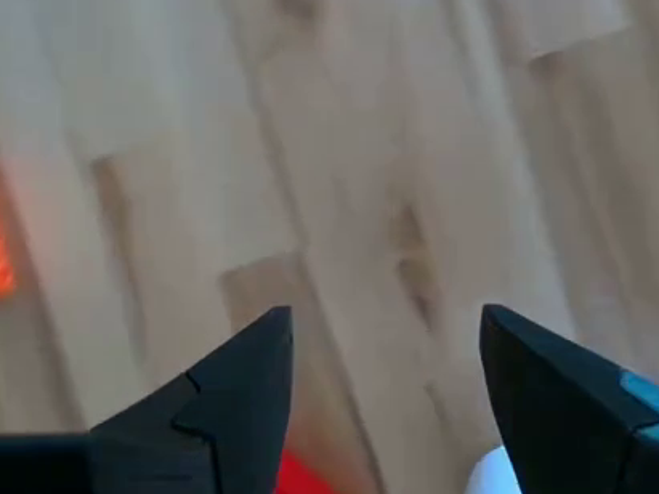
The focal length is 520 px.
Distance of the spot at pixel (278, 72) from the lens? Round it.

Around 20 cm.

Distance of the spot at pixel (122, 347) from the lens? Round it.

Around 24 cm.

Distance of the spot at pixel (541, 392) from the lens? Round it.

Around 8 cm.

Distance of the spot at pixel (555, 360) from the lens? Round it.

Around 8 cm.

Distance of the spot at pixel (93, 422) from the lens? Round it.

Around 24 cm.

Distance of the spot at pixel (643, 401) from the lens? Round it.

Around 6 cm.

